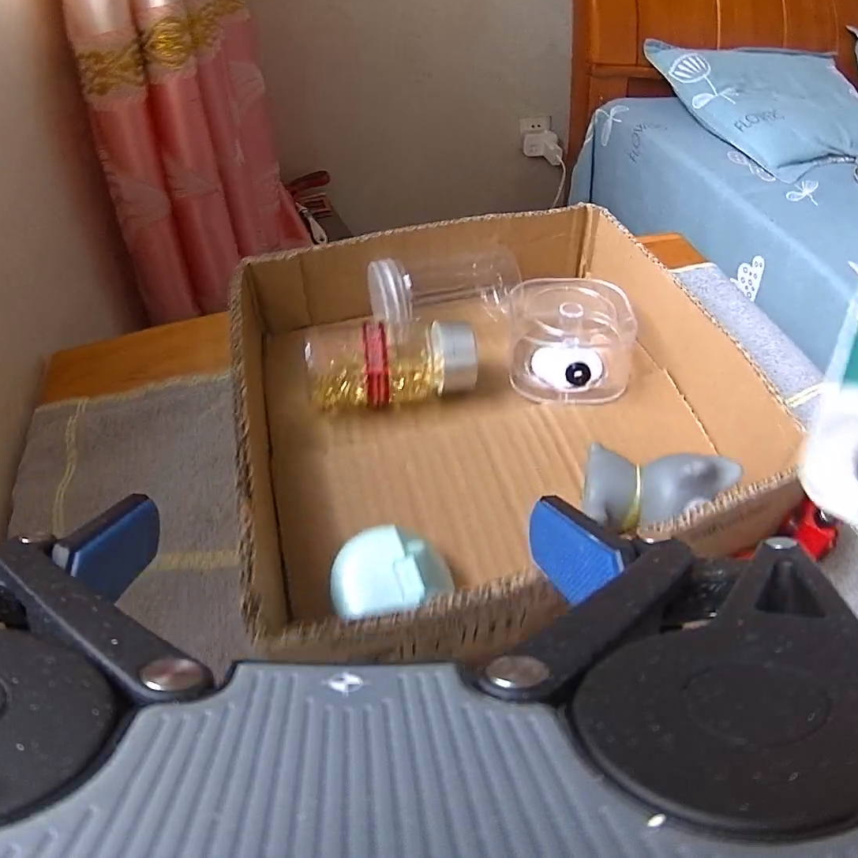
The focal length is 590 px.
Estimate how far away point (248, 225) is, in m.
0.746
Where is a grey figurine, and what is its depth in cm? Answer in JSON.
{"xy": [652, 476], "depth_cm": 22.7}
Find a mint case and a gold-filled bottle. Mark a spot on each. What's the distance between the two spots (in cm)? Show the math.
Mint case: at (391, 571), depth ~ 23.2 cm
Gold-filled bottle: at (391, 365), depth ~ 31.5 cm
Gap in the image plane ~ 8.4 cm
Depth gap = 31.5 - 23.2 = 8.3 cm
Straight-line distance = sqrt(gap in the image plane**2 + depth gap**2) = sqrt(8.4**2 + 8.3**2) = 11.8 cm
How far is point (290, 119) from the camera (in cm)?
122.7
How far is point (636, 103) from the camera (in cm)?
106.6
